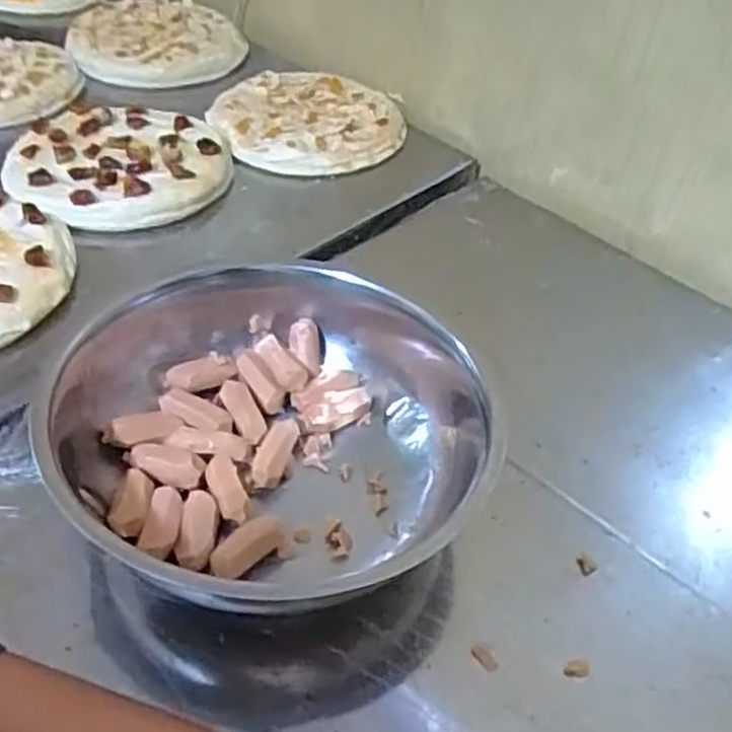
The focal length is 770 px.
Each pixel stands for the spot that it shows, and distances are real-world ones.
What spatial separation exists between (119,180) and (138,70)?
267mm

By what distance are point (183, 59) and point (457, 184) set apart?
369 millimetres

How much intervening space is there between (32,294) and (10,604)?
233mm

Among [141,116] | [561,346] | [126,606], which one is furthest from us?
[141,116]

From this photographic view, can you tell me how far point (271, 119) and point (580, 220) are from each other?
1.070ft

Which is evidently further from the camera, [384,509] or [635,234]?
[635,234]

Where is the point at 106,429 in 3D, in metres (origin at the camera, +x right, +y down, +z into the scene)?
(-0.161, 0.039, 0.479)

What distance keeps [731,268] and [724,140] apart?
11.4cm

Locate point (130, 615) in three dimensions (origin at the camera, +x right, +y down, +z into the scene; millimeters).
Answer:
(-141, 150, 463)

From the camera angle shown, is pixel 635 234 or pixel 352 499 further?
pixel 635 234

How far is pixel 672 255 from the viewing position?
2.345ft

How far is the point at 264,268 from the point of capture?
54.1cm

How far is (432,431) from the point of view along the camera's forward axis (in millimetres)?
508

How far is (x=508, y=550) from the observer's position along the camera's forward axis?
1.589 ft

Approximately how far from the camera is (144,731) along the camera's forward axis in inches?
12.48

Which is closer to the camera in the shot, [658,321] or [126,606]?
[126,606]

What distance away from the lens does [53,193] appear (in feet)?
2.168

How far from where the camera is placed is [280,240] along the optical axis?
0.732 meters

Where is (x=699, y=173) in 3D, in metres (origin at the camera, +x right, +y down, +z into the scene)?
(0.283, -0.163, 0.656)

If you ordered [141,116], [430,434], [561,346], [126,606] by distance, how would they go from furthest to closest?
[141,116] > [561,346] > [430,434] > [126,606]

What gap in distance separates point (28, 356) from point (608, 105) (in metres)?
0.529

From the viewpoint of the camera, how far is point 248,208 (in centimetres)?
72.4

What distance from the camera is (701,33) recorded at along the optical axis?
2.006 ft
